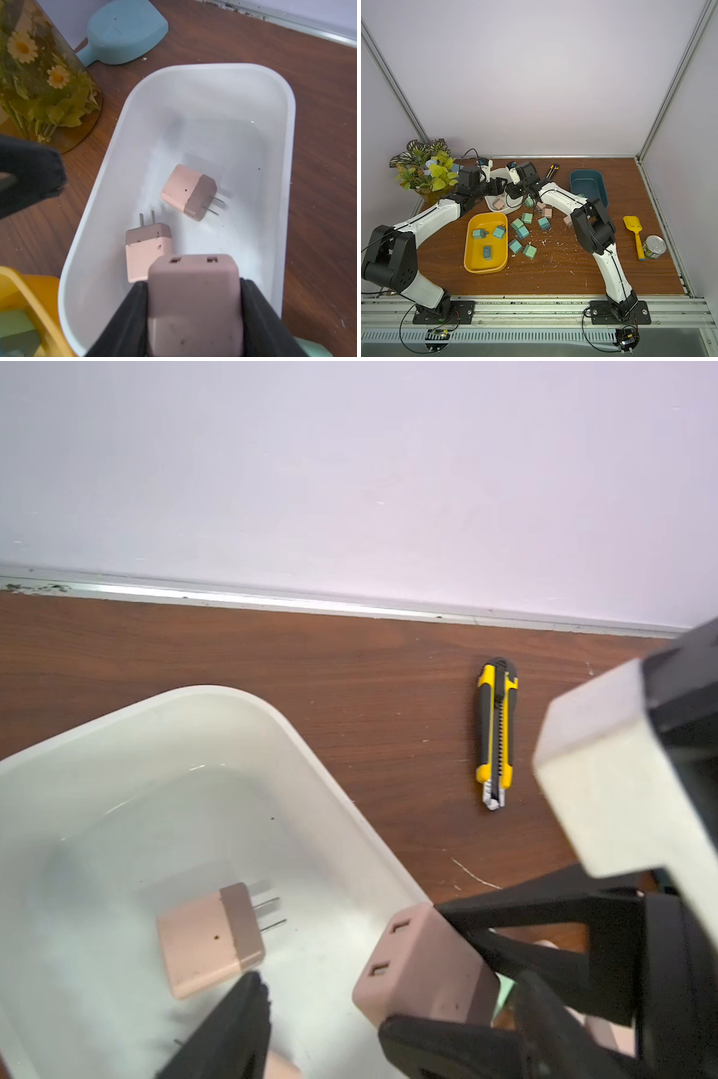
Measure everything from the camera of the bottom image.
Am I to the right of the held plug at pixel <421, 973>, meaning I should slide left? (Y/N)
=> N.
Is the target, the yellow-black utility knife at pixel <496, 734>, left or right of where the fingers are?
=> Right.
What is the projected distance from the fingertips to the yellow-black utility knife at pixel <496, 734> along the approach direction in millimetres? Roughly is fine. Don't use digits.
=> Two hundred seventy-two millimetres.
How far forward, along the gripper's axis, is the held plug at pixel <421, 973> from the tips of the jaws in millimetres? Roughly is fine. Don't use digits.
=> Thirty-one millimetres.
